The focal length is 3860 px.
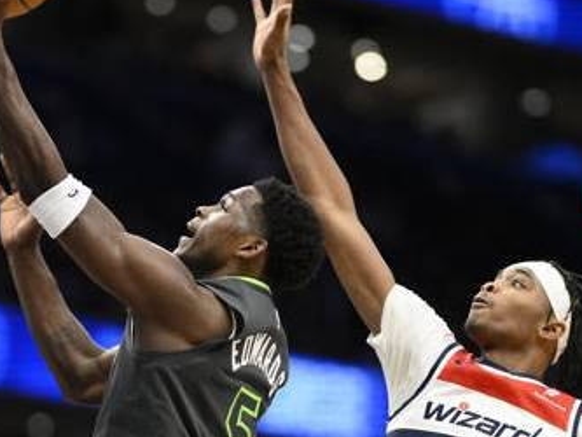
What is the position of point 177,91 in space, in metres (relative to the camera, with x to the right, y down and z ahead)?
(-1.31, -1.46, 44.57)

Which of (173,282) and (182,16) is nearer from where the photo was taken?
(173,282)

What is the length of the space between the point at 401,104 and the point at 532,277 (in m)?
47.3

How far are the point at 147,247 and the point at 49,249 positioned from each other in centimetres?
2632

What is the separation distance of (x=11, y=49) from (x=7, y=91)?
32808 millimetres

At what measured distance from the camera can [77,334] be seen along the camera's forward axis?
11246 millimetres

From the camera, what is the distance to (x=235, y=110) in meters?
45.4

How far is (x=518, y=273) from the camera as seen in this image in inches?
431

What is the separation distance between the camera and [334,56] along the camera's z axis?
5515 centimetres

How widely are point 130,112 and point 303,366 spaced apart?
5.92 metres

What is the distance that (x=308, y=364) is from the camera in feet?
127

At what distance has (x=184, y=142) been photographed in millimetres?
43909

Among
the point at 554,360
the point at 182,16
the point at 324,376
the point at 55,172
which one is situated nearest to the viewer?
the point at 55,172

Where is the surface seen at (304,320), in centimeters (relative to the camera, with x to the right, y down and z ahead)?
(15, 106, 4009)

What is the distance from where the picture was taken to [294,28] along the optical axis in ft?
176

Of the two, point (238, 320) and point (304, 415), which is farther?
point (304, 415)

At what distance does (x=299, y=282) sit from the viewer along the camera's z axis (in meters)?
10.5

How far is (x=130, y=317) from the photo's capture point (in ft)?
31.8

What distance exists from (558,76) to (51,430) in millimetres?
15374

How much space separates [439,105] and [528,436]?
47777mm

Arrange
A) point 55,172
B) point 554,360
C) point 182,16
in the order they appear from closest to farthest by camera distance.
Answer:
point 55,172 < point 554,360 < point 182,16

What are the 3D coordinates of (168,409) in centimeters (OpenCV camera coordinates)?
(-30, 47, 951)

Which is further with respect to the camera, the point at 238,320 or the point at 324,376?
the point at 324,376
